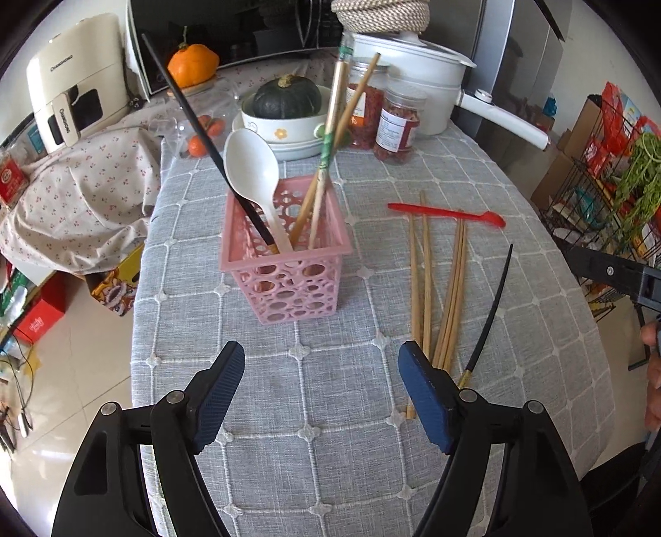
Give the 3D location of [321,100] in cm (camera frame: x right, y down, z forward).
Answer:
(-0.2, -27.0, 31.7)

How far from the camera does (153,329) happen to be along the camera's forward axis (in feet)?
0.697

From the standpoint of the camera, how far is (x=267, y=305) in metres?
0.190

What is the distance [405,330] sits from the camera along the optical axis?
0.221m

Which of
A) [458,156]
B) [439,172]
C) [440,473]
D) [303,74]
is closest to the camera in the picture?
[440,473]

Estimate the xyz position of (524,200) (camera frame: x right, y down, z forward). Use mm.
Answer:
(357, -138, 327)

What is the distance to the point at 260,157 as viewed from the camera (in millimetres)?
155

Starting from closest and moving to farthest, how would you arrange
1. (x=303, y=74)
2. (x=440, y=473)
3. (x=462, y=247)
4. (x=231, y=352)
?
(x=231, y=352) → (x=440, y=473) → (x=462, y=247) → (x=303, y=74)

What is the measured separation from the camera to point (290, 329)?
0.725 ft

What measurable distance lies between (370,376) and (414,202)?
0.740 feet

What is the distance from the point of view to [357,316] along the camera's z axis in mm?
228

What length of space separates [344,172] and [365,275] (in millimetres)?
167

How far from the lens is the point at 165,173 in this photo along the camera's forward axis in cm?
36.2

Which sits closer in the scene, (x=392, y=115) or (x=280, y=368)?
(x=280, y=368)

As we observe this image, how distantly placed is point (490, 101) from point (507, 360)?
1.466 ft

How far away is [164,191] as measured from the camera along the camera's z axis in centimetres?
31.2

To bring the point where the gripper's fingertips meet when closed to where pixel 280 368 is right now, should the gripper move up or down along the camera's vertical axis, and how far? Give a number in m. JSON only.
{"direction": "down", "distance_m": 0.041}

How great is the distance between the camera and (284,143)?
12.11 inches

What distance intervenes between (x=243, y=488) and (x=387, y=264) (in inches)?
9.94

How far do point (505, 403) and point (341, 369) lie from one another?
0.169 meters

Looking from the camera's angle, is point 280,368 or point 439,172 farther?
point 439,172

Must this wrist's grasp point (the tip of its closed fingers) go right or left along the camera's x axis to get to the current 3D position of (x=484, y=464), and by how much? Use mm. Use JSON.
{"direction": "right", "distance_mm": 42}

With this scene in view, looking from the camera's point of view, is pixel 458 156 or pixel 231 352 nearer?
pixel 231 352

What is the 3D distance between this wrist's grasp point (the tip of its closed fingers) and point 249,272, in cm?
6.2

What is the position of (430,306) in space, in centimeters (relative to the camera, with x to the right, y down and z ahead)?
(10.2, 2.7, 22.5)

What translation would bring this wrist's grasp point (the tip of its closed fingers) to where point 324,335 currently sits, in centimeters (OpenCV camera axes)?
(0.1, 1.5, 8.8)

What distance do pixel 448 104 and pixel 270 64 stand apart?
0.398 m
